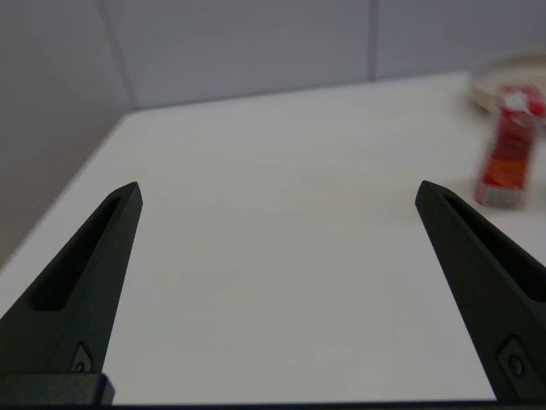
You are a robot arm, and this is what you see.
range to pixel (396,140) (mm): 438
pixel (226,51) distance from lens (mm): 590
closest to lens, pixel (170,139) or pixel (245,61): pixel (170,139)
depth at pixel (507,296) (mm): 80
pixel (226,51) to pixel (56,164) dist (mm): 408
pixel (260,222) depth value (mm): 339
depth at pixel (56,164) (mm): 706
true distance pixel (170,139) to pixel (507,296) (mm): 491
